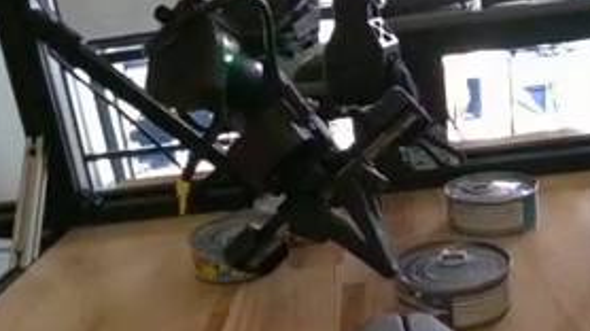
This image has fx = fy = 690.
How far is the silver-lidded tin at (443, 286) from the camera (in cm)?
47.9
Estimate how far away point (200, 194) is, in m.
0.779
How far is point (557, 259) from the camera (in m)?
0.552
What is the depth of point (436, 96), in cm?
98.9
